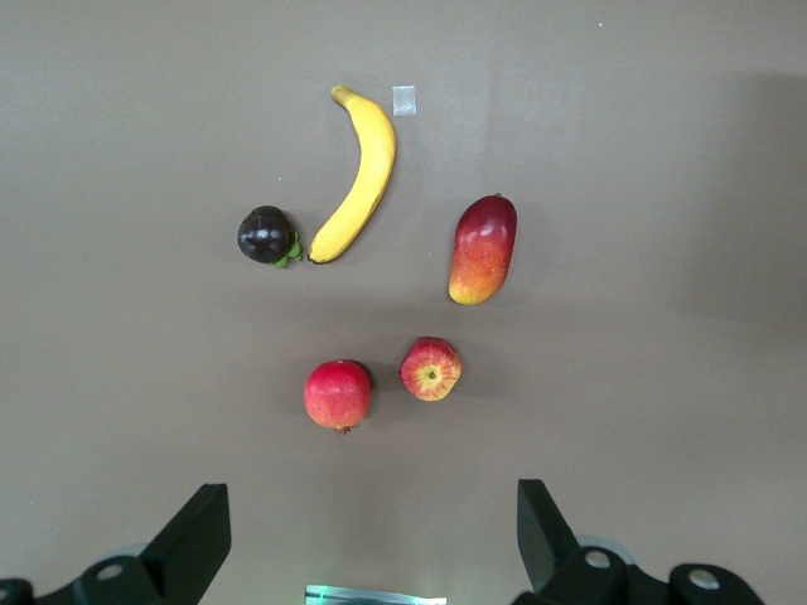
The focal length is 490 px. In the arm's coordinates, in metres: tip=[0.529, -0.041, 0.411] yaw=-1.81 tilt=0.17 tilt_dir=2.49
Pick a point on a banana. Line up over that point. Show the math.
Banana: pixel (373, 129)
Where the gripper would land: (422, 275)
Offset right in the image ~ -0.049 m
Offset up in the image ~ 0.160 m
Image right, in the arm's axes = (cos(yaw), sin(yaw)) = (cos(-1.81), sin(-1.81)) = (-0.237, -0.972)
Image up, in the arm's axes = (-sin(yaw), cos(yaw)) = (0.972, -0.237)
Move = offset right * image right + offset up * image up = -0.049 * (-0.237, -0.972) + 0.160 * (0.972, -0.237) = (0.167, 0.010) m
New position = tip + move = (0.529, -0.041) + (0.167, 0.010) = (0.696, -0.031) m
Distance to move = sqrt(0.167**2 + 0.010**2) = 0.167 m
Lined up to begin with (within 0.02 m)? 0.167 >= 0.02, so no
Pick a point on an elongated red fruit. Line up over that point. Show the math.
Elongated red fruit: pixel (486, 227)
Where the gripper would land: (422, 275)
Offset right in the image ~ 0.067 m
Offset up in the image ~ 0.059 m
Image right, in the arm's axes = (cos(yaw), sin(yaw)) = (cos(-1.81), sin(-1.81)) = (-0.237, -0.972)
Image up, in the arm's axes = (-sin(yaw), cos(yaw)) = (0.972, -0.237)
Move = offset right * image right + offset up * image up = 0.067 * (-0.237, -0.972) + 0.059 * (0.972, -0.237) = (0.041, -0.079) m
New position = tip + move = (0.529, -0.041) + (0.041, -0.079) = (0.570, -0.120) m
Distance to move = sqrt(0.041**2 + (-0.079)**2) = 0.089 m
Lined up to begin with (within 0.02 m)? 0.089 >= 0.02, so no
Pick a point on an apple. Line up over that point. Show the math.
Apple: pixel (430, 371)
Where the gripper would land: (422, 275)
Offset right in the image ~ 0.009 m
Offset up in the image ~ -0.097 m
Image right, in the arm's axes = (cos(yaw), sin(yaw)) = (cos(-1.81), sin(-1.81)) = (-0.237, -0.972)
Image up, in the arm's axes = (-sin(yaw), cos(yaw)) = (0.972, -0.237)
Move = offset right * image right + offset up * image up = 0.009 * (-0.237, -0.972) + (-0.097) * (0.972, -0.237) = (-0.096, 0.014) m
New position = tip + move = (0.529, -0.041) + (-0.096, 0.014) = (0.433, -0.027) m
Distance to move = sqrt((-0.096)**2 + 0.014**2) = 0.097 m
Lined up to begin with (within 0.02 m)? 0.097 >= 0.02, so no
